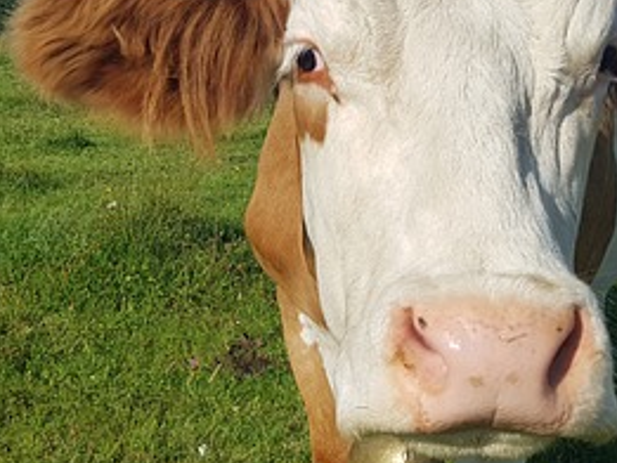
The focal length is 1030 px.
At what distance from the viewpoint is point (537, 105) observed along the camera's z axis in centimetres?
203

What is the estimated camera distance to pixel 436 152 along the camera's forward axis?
6.23 feet

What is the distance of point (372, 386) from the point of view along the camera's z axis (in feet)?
5.70

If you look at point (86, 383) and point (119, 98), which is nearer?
point (119, 98)

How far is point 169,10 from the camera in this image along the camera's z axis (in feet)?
7.83

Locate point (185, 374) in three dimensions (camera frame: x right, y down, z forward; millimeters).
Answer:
(-569, 662, 4737)

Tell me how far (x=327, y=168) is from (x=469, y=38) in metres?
0.39

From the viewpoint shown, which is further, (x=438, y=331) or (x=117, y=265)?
(x=117, y=265)

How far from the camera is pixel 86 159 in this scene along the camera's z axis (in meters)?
9.33

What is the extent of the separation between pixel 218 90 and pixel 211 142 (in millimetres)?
159

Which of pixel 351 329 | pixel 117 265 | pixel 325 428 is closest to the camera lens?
pixel 351 329

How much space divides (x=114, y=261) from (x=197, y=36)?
11.2ft

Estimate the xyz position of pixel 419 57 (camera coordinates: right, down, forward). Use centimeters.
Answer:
(20, -32, 198)

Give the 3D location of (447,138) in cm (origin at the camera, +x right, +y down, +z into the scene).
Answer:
(24, -17, 190)

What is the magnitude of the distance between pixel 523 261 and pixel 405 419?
33cm

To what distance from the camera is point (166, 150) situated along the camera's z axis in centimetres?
985

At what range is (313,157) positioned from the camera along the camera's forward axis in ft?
7.41

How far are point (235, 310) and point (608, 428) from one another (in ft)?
12.4

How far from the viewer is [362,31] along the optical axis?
202 centimetres

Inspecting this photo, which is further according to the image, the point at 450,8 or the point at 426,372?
the point at 450,8

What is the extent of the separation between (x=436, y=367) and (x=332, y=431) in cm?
150

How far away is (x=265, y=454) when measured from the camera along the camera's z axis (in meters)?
4.12

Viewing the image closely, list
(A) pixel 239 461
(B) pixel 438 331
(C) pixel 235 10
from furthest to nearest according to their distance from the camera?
(A) pixel 239 461 > (C) pixel 235 10 > (B) pixel 438 331
